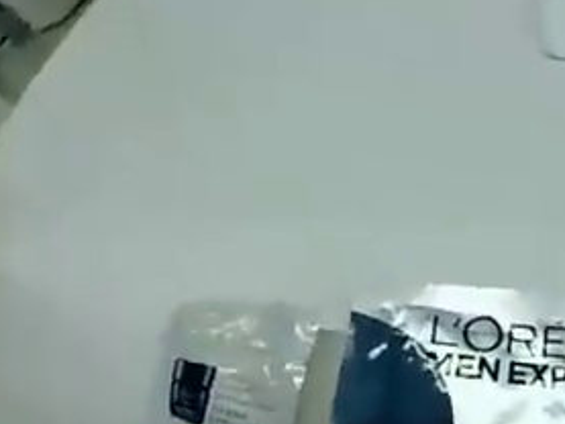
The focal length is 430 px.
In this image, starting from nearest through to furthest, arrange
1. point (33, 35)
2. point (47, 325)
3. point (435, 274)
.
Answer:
point (435, 274)
point (47, 325)
point (33, 35)

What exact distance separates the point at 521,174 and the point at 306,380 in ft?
0.35

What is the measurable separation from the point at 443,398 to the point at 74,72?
0.38m

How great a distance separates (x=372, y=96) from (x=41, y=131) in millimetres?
265

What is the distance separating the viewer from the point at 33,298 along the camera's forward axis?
0.21 m

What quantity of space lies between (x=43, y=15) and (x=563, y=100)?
354.4 centimetres

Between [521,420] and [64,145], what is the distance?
12.10 inches

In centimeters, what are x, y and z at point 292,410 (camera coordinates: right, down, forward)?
(0.4, 6.5, 13.1)

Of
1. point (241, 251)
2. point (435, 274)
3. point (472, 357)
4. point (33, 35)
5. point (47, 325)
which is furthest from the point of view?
point (33, 35)

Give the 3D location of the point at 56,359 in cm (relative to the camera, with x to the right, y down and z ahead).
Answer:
(-11.0, 7.0, 18.0)

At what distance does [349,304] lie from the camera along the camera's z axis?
14.4 centimetres

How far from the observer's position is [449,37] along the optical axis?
194 mm

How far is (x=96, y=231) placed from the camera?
0.21m

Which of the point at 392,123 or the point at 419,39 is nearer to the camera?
the point at 392,123

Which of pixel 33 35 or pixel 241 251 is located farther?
pixel 33 35

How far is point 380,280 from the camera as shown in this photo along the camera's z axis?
0.472ft

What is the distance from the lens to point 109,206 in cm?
22.1

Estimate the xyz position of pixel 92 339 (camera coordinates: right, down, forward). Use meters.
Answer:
(-0.087, 0.058, 0.178)

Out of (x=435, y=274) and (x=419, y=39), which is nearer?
(x=435, y=274)

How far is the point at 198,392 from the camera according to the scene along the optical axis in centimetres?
14.5

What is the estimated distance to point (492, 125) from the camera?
6.27 inches

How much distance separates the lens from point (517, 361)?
108 millimetres

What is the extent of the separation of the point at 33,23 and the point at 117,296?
3.46 meters
